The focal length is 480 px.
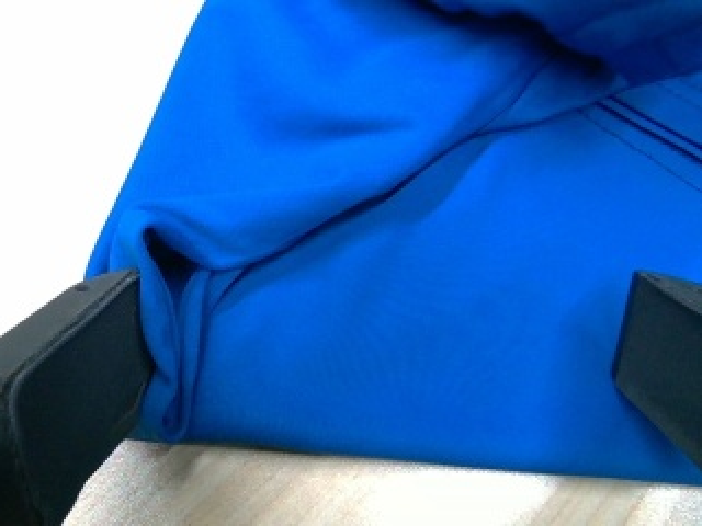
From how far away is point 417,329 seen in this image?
0.294 ft

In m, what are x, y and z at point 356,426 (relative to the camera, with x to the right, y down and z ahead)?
(0.001, 0.028, 0.082)

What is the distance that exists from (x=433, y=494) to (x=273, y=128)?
81 millimetres

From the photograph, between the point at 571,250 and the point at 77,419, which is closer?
the point at 77,419

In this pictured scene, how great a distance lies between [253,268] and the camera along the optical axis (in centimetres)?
9.4

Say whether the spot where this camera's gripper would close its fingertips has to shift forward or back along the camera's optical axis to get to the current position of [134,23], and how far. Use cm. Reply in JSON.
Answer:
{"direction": "forward", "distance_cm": 3.5}

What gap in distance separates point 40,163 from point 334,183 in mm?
85

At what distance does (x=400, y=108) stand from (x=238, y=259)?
0.048 metres

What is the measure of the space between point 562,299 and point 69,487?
0.286 feet

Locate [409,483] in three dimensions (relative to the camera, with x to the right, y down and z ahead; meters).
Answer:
(0.010, 0.040, 0.086)

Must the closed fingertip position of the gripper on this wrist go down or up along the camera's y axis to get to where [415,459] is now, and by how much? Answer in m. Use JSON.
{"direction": "down", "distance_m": 0.027}

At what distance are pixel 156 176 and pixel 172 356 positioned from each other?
4.2 cm

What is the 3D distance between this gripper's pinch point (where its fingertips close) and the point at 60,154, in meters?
0.093

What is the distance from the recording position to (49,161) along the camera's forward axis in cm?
12.4

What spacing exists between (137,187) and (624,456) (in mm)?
107

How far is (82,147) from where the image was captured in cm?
12.6

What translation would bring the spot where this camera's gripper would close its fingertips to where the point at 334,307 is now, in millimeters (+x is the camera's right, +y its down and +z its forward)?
(-10, 1, -24)

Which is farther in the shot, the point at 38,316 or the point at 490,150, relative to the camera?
the point at 490,150

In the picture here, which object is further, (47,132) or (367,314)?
(47,132)

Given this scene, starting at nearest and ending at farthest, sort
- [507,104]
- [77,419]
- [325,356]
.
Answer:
[77,419] < [325,356] < [507,104]

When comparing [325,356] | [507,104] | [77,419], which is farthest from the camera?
[507,104]

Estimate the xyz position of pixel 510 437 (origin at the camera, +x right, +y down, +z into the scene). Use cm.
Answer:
(2.7, 3.0, 8.2)

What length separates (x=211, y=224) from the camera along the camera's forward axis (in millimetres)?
87

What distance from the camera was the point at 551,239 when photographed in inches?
3.86

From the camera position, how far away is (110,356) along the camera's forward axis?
0.234 feet

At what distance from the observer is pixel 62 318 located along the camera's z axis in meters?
0.065

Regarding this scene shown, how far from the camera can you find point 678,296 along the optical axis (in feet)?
0.235
